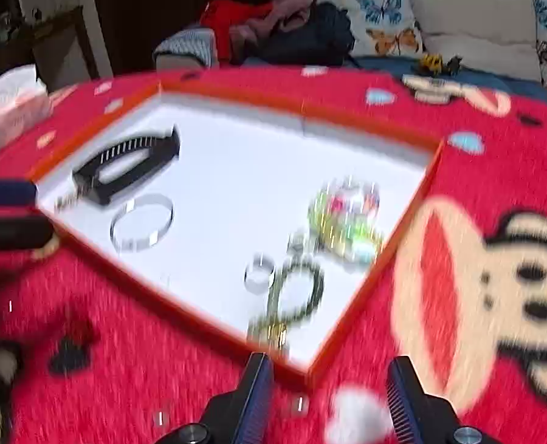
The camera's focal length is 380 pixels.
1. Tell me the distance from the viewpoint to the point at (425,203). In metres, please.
0.24
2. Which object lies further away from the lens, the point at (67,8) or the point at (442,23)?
point at (67,8)
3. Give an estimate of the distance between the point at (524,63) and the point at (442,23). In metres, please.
0.41
